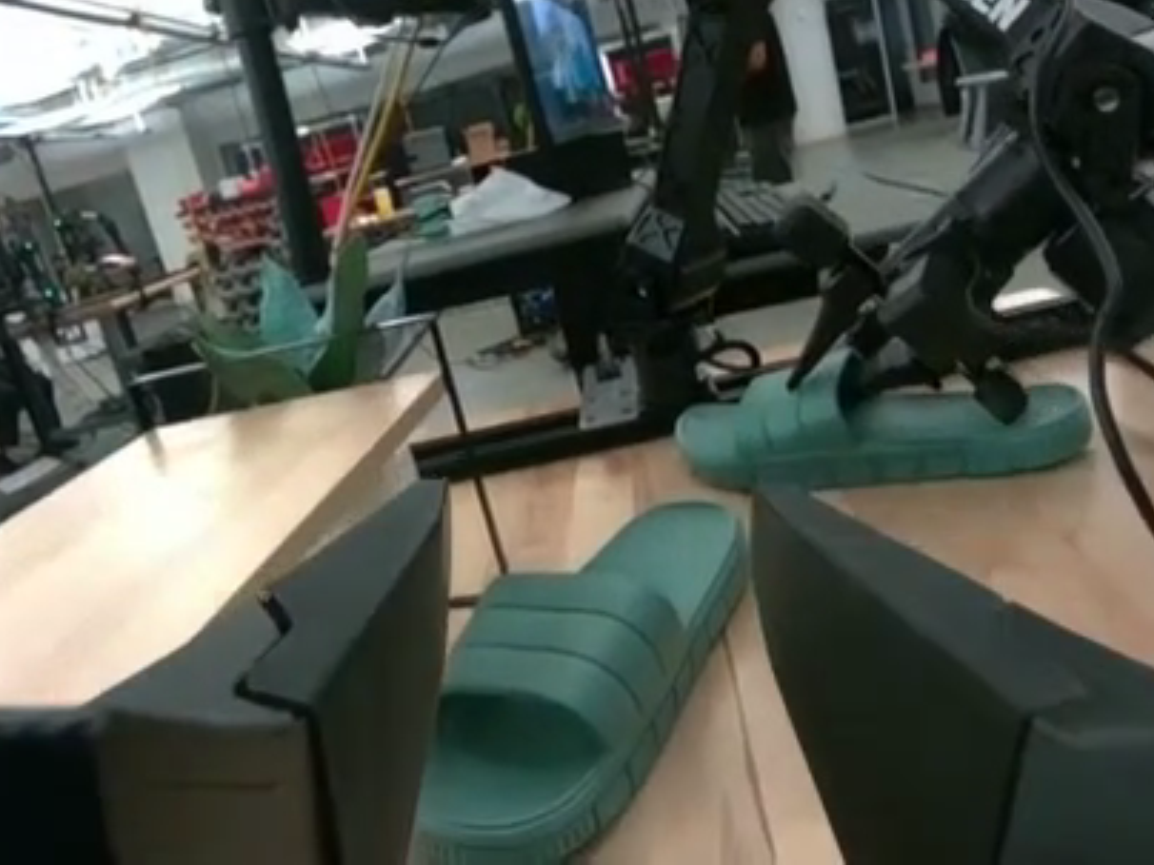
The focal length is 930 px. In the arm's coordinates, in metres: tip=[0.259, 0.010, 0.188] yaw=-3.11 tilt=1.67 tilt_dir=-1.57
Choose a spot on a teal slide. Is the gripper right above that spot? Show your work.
Teal slide: at (589, 680)
Where the gripper would land: below the image
Error right in the image ≈ -0.026 m
Error up in the image ≈ 0.223 m
Image right, in the arm's axes = (cos(yaw), sin(yaw)) = (cos(-3.11), sin(-3.11)) = (-1.000, -0.032)
Image up, in the arm's axes = (-sin(yaw), cos(yaw)) = (0.032, -1.000)
Move = error right · image right + error up · image up = -0.026 · (-1.000, -0.032) + 0.223 · (0.032, -1.000) = (0.033, -0.222) m
Goal = tip + move = (0.259, 0.010) + (0.033, -0.222) = (0.292, -0.212) m
Distance to move = √(0.033² + (-0.222)²) = 0.224 m
Lined up (within 0.02 m)? 0.224 ≥ 0.02, so no
